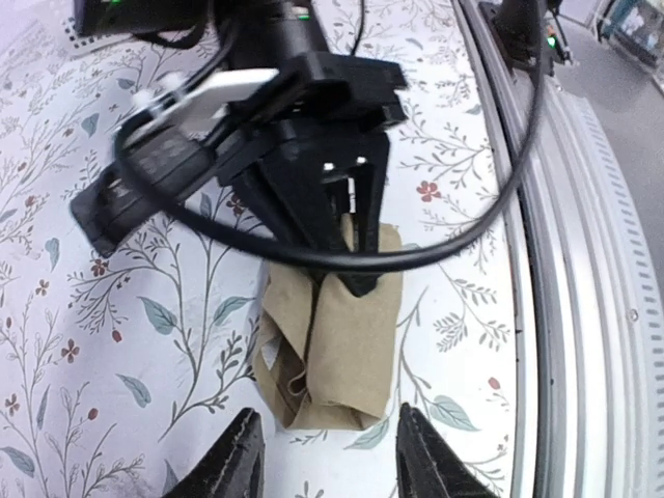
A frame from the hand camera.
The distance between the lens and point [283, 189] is 145 millimetres.
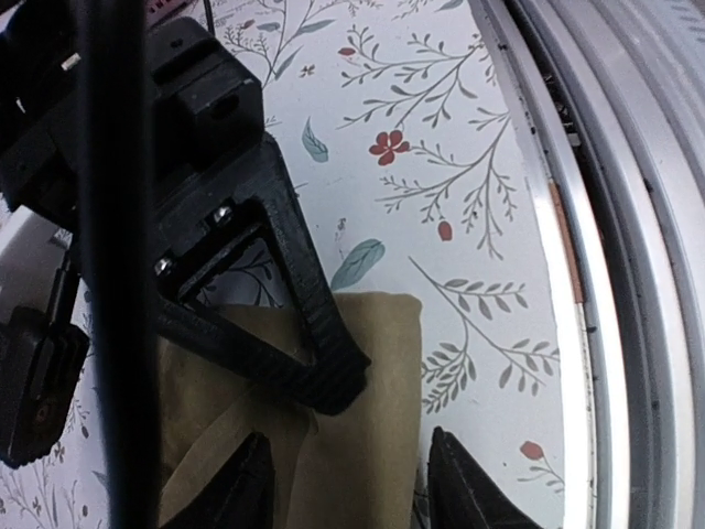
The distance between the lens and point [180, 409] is 140 millimetres.
